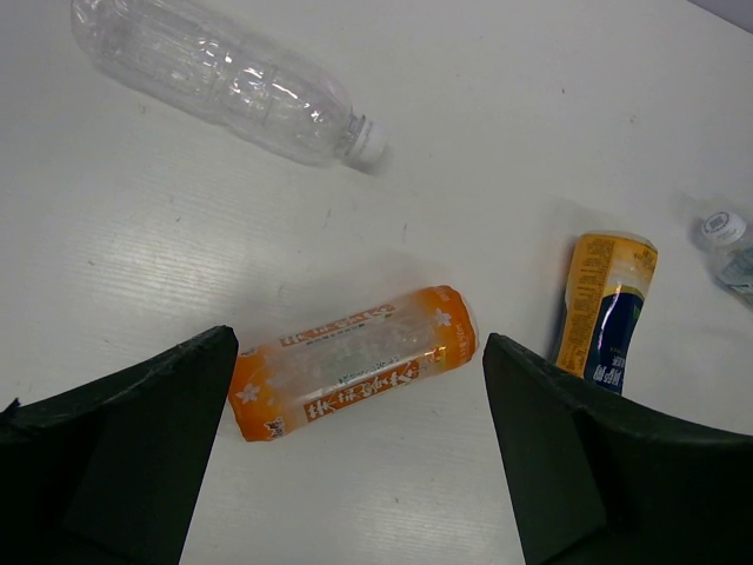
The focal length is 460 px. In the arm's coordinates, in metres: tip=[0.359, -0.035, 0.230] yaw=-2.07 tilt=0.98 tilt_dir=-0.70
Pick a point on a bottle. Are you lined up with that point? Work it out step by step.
Bottle: at (171, 50)
Going straight down, the gripper lands at: (288, 326)
Gap right in the image ~ -0.086 m
Gap up in the image ~ 0.182 m
Image right, in the arm's axes = (cos(yaw), sin(yaw)) = (cos(-2.07), sin(-2.07)) = (-0.479, -0.878)
Image up, in the arm's axes = (-sin(yaw), cos(yaw)) = (0.878, -0.479)
Move = gap right * image right + gap up * image up = -0.086 * (-0.479, -0.878) + 0.182 * (0.878, -0.479) = (0.201, -0.012) m
Goal = tip + move = (0.359, -0.035) + (0.201, -0.012) = (0.560, -0.047) m
Distance to move = sqrt(0.201**2 + (-0.012)**2) = 0.201 m
Lined up (within 0.02 m)? 0.201 >= 0.02, so no
